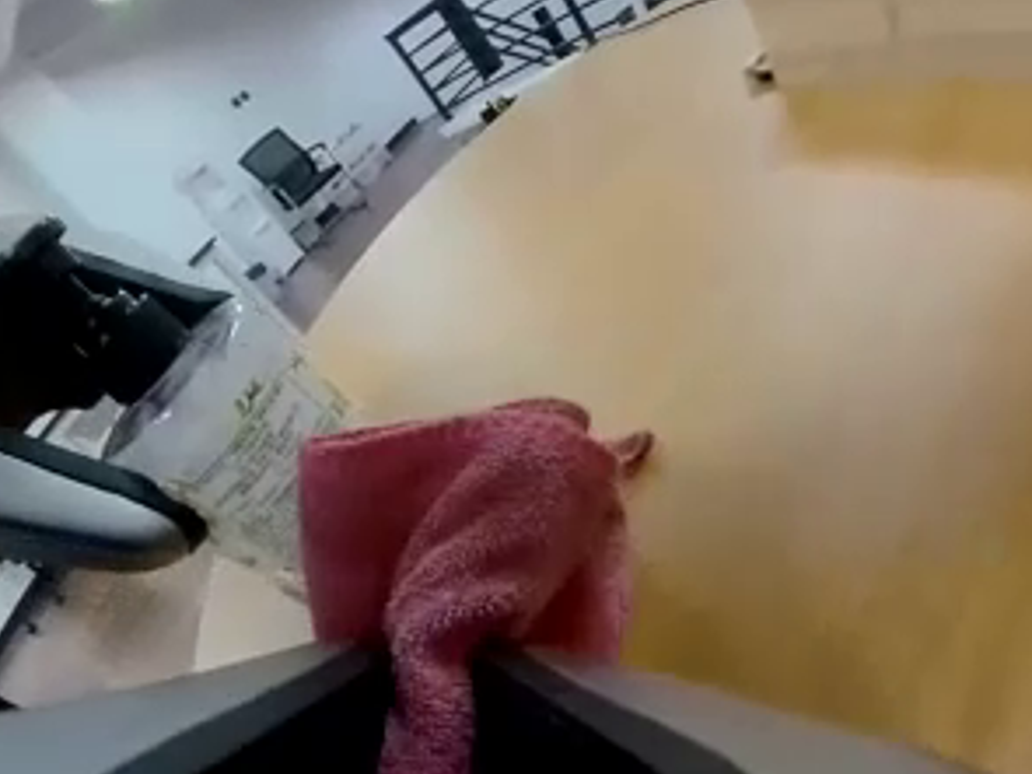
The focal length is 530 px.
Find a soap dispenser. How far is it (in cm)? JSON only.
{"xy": [222, 425], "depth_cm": 13.1}
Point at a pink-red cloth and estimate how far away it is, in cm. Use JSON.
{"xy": [432, 551], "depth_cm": 10.8}
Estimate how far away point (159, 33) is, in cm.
349.6
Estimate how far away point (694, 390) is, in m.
0.17
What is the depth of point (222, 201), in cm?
370.2
